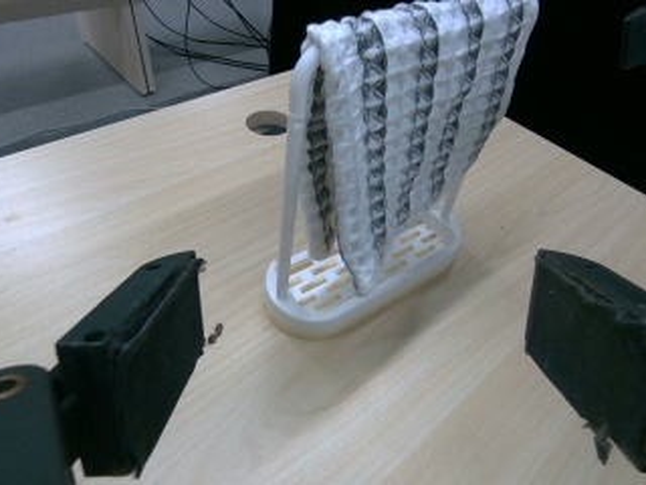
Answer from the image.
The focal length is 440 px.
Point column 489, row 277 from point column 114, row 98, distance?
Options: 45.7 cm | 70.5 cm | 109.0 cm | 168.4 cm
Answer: 168.4 cm
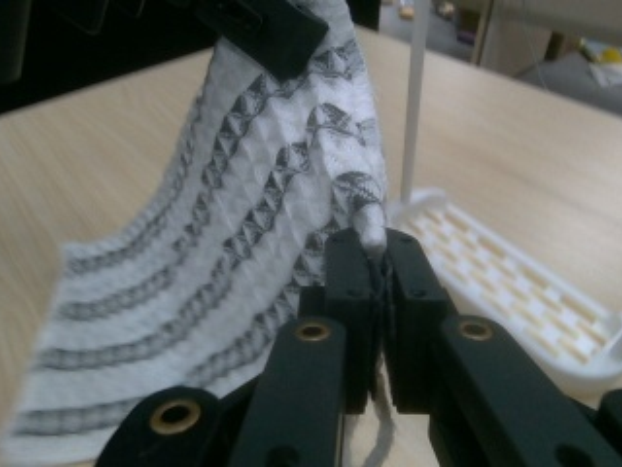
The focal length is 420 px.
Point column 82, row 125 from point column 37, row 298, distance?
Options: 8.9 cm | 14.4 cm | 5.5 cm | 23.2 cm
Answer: 23.2 cm
